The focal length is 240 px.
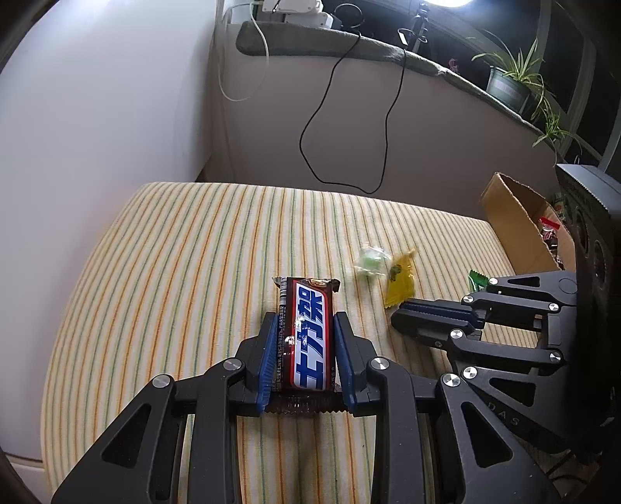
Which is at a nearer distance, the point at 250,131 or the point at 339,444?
the point at 339,444

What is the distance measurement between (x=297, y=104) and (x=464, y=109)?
1.304 feet

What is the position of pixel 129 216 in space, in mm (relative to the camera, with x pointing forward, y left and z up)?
(171, 161, 37)

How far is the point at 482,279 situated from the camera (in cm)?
18.4

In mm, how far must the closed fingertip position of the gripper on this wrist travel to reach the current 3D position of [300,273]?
42

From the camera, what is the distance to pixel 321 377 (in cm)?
9.5

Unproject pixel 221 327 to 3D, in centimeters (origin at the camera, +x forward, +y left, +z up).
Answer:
(13.0, 5.0, -4.1)

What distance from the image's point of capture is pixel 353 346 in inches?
3.52

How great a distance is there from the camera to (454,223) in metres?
0.244

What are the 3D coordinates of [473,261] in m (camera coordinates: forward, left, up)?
(0.207, -0.176, -0.004)

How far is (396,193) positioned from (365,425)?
0.592m

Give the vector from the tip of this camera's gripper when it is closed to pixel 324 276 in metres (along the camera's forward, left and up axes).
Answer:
(0.036, -0.013, 0.021)

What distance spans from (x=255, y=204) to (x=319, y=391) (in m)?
0.160

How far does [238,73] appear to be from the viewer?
1.164 feet

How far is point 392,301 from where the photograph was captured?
155 millimetres

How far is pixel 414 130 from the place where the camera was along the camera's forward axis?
0.454m

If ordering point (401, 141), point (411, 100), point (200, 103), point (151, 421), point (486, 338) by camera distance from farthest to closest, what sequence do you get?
1. point (401, 141)
2. point (411, 100)
3. point (200, 103)
4. point (486, 338)
5. point (151, 421)

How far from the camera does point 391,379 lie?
68 millimetres

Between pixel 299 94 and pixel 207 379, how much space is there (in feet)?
1.620

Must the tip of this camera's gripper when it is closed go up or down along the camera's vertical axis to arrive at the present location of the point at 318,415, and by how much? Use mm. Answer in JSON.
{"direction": "down", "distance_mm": 49}

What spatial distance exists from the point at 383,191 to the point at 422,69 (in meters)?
0.337

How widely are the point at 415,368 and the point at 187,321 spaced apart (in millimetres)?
145

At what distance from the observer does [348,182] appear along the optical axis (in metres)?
0.562

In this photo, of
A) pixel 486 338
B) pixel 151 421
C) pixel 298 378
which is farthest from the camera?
pixel 486 338

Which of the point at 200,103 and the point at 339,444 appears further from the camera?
the point at 200,103

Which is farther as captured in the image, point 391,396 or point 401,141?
point 401,141

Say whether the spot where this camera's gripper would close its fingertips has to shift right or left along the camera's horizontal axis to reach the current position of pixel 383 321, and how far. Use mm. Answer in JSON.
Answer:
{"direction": "right", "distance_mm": 52}
